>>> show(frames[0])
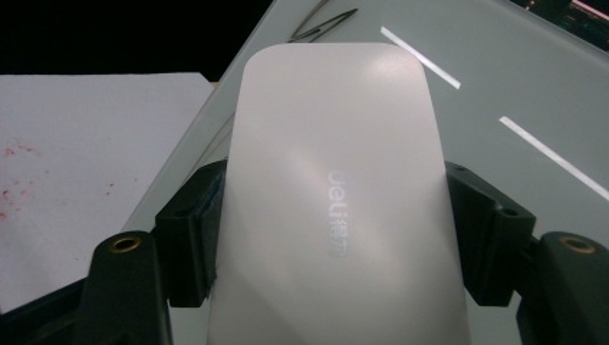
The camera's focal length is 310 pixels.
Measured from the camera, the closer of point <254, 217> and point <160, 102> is point <254, 217>.
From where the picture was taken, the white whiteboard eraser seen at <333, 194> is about 8.6 cm away.
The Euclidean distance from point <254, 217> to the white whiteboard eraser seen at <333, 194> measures 2.2 cm.
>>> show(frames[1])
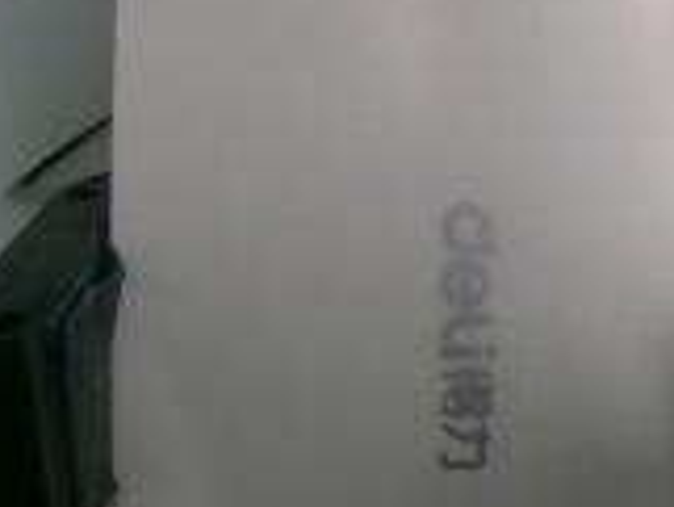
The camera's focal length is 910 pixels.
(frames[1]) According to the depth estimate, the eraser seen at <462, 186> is 8.0 cm from the camera.
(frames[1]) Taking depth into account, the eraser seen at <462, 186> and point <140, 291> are 3.0 cm apart.
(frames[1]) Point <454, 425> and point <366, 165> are 2.4 cm apart.
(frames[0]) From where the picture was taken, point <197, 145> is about 17.3 cm away.
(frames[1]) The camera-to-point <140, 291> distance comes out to 8.2 cm.
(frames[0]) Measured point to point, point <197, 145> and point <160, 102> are 31.7 cm apart.
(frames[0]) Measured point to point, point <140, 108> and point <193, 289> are 41.0 cm apart.
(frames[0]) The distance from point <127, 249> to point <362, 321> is 5.6 cm.
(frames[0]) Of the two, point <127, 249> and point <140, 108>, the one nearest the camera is point <127, 249>.
